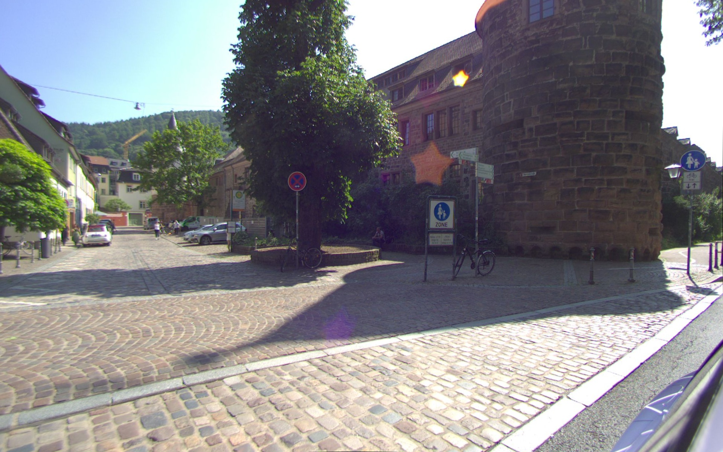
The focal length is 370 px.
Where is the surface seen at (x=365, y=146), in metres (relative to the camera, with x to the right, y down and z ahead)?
(0.30, -2.39, 12.34)

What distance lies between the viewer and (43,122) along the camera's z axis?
33637 mm

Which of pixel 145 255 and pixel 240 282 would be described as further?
pixel 145 255

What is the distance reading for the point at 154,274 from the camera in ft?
36.9

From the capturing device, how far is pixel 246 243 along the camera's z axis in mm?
20858

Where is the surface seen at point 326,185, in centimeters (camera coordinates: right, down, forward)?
(-125, -146, 1550)

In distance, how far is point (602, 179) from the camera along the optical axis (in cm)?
1453

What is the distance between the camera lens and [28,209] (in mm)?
17217

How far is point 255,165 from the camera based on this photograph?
13.3m

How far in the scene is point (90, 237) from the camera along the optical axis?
26761mm

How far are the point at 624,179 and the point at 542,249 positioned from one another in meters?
3.94

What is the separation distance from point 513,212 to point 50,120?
4122cm

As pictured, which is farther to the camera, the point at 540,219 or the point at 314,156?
the point at 540,219

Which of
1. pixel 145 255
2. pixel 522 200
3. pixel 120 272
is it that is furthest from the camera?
pixel 145 255

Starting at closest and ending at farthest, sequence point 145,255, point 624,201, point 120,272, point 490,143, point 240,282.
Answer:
1. point 240,282
2. point 120,272
3. point 624,201
4. point 490,143
5. point 145,255

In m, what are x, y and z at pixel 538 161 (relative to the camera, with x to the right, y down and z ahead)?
(7.51, -2.39, 15.44)

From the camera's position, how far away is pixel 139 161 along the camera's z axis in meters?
51.9

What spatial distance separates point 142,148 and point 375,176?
40169 millimetres

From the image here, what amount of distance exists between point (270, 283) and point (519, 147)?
12408mm

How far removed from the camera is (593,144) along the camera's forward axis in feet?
47.9

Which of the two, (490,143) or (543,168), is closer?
(543,168)

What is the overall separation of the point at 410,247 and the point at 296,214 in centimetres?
563

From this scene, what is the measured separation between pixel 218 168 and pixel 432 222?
2104 inches
